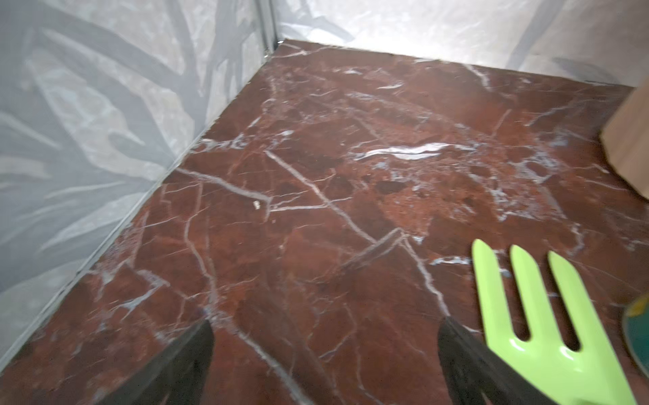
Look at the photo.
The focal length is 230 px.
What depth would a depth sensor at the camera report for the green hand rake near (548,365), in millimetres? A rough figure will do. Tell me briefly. Roughly 131 mm.
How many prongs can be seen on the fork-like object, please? It has three visible prongs.
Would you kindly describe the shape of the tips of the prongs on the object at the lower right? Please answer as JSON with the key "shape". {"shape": "pointed"}
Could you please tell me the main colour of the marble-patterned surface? Reddish brown
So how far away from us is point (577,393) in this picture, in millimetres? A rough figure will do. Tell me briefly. Somewhere near 124 mm.
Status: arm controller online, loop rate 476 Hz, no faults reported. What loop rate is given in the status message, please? 476 Hz
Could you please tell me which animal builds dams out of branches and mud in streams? The beaver
